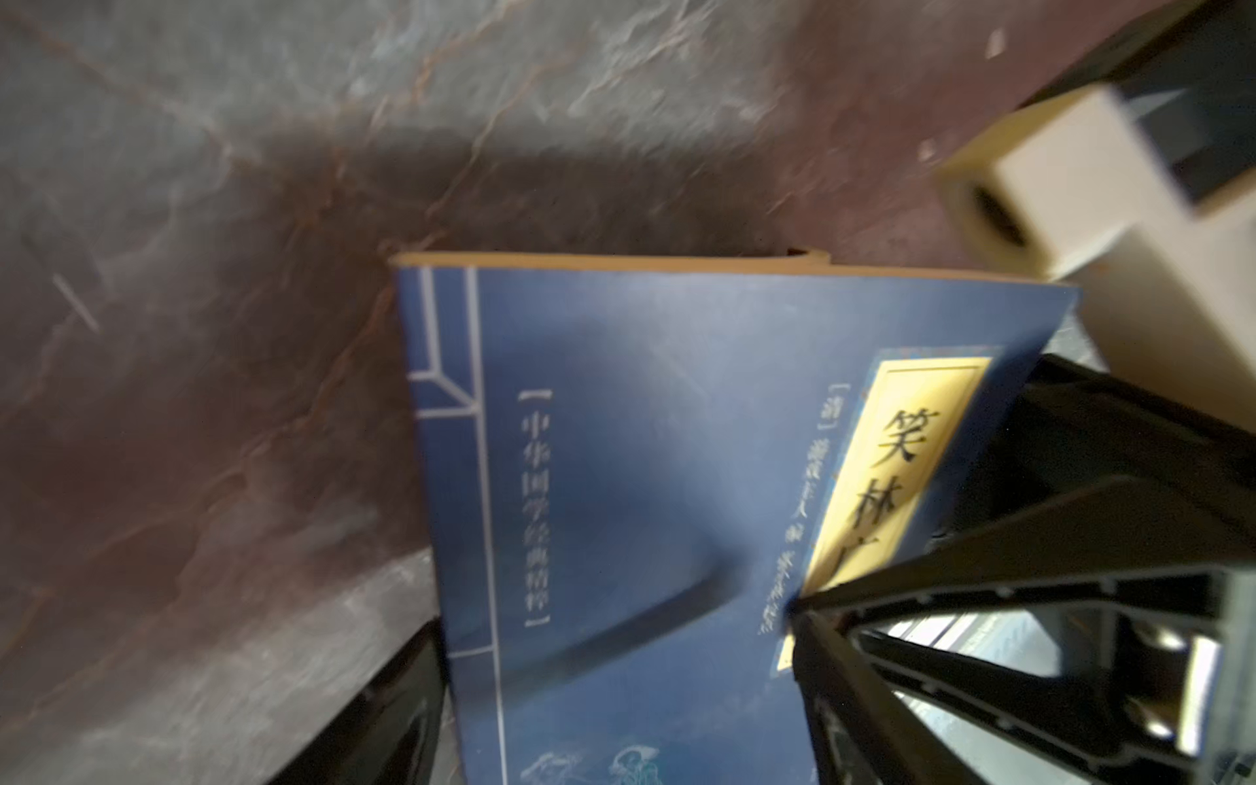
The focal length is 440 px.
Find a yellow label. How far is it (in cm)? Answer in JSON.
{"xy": [922, 390], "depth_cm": 9.8}
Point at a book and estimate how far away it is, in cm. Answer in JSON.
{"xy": [704, 434], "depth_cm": 8.2}
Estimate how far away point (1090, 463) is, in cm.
11.1
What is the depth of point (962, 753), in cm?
29.5
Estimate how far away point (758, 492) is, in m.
0.093
